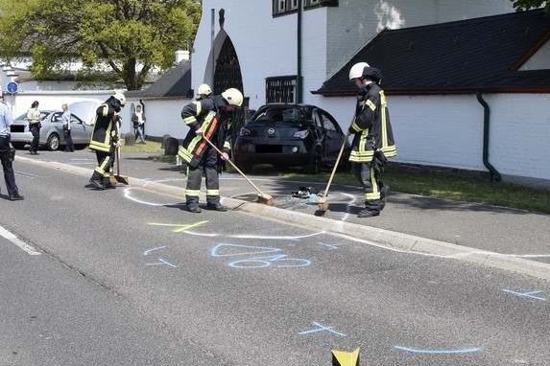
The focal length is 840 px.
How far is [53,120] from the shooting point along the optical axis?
98.3 feet

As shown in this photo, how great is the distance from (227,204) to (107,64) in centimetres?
3935

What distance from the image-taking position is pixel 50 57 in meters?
49.6

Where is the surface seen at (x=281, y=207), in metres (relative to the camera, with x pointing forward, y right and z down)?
(12.45, 0.09, 0.36)

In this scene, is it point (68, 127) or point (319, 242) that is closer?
point (319, 242)

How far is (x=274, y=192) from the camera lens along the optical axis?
14571 millimetres

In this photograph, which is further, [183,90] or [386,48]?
[183,90]

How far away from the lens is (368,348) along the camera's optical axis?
18.3ft

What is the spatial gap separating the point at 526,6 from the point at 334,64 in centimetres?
800

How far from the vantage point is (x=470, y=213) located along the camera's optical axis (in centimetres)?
1201

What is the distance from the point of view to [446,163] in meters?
19.1

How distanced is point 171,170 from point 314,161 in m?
3.49

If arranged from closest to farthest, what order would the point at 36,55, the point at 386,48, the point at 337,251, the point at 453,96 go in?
the point at 337,251
the point at 453,96
the point at 386,48
the point at 36,55

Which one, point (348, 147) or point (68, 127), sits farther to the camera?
point (68, 127)

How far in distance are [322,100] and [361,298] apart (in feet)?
59.5

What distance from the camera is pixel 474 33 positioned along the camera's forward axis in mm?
21111

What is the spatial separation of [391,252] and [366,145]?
2.32 metres

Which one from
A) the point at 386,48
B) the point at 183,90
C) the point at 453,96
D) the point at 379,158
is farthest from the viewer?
the point at 183,90

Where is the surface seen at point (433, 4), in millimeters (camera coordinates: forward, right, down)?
(26506, 4851, -5504)

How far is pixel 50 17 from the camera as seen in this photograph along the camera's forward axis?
4863 centimetres

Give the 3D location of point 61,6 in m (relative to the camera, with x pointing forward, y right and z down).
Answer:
(47.40, -12.12, -10.07)

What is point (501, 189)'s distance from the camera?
1603 cm

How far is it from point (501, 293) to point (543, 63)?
43.0ft
